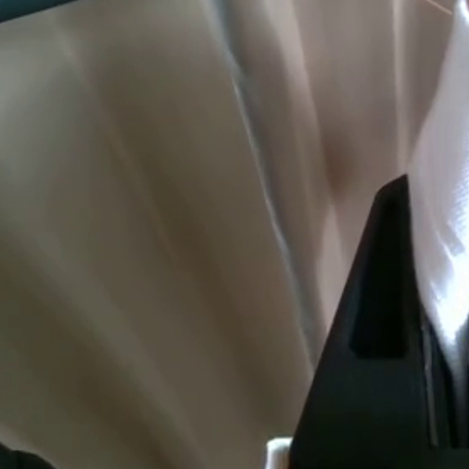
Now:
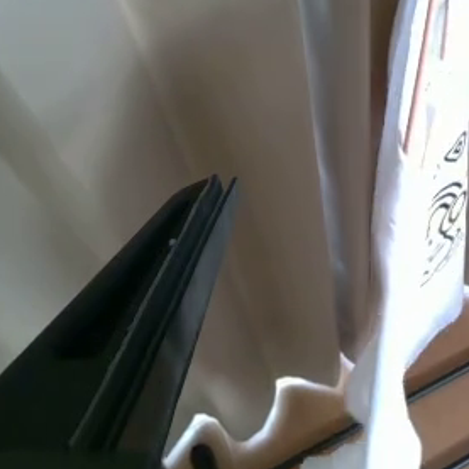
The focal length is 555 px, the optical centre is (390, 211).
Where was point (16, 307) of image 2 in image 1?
[18, 395]
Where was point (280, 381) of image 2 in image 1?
[270, 448]
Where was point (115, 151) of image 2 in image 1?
[98, 239]
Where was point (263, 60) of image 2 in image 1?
[213, 147]
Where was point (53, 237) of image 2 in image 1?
[49, 324]
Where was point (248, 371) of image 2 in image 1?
[237, 438]
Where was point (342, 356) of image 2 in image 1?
hidden
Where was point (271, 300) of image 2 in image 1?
[250, 361]
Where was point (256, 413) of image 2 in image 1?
out of view
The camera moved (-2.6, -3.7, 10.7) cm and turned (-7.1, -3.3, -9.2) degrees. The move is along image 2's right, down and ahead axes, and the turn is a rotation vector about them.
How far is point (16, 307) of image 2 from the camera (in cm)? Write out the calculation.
Same point in image 1: (18, 395)
Lens distortion: small
Without the rotation = (18, 395) rotated by (7.1, 3.3, 9.2) degrees = (54, 262)
Shift in y = 262 - 307 = -45 px
Pixels from centre = 262 - 211 = 51 px
Depth = (focal length * move down - pixels from centre * move ahead) / shift = (555 * (-3.7) - 51 * 10.7) / (-45) = (-2053.5 - 545.7) / (-45) = -2599.2 / (-45) = 57.8 cm
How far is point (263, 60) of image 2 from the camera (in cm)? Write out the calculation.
Same point in image 1: (213, 147)
Lens distortion: small
Without the rotation = (213, 147) rotated by (7.1, 3.3, 9.2) degrees = (262, 52)
Shift in y = 52 - 60 = -8 px, too small to triangulate
Depth by eye: about 48.1 cm
